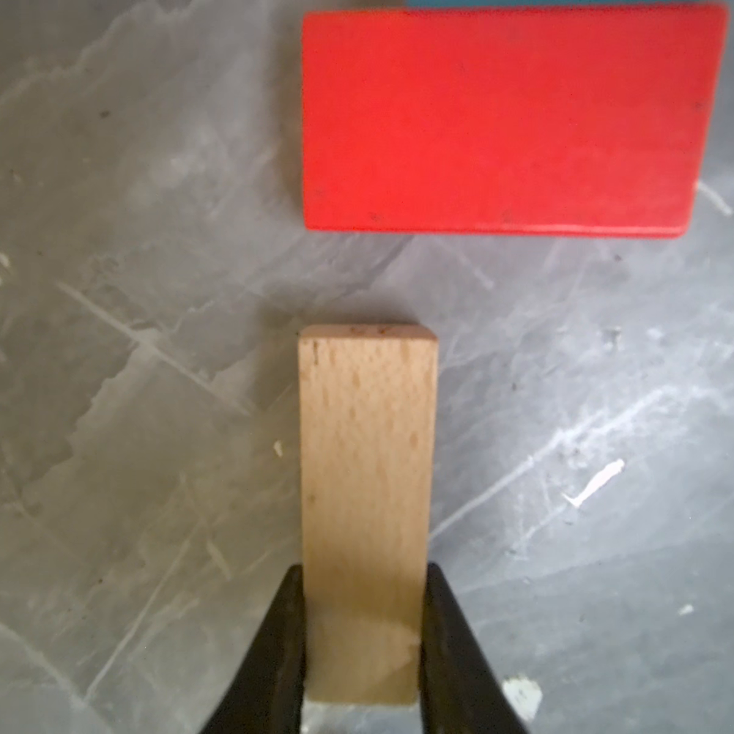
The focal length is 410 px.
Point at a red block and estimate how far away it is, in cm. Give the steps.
Pixel: (529, 120)
Endpoints: (303, 120), (709, 120)
Apparent size = 709 - 303 = 406 px
True size ≈ 5.9 cm
Depth = focal length * true size / apparent size = 410 * 5.9 / 406 = 6.0 cm
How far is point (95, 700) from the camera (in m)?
0.12
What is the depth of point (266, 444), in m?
0.09
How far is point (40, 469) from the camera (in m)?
0.10
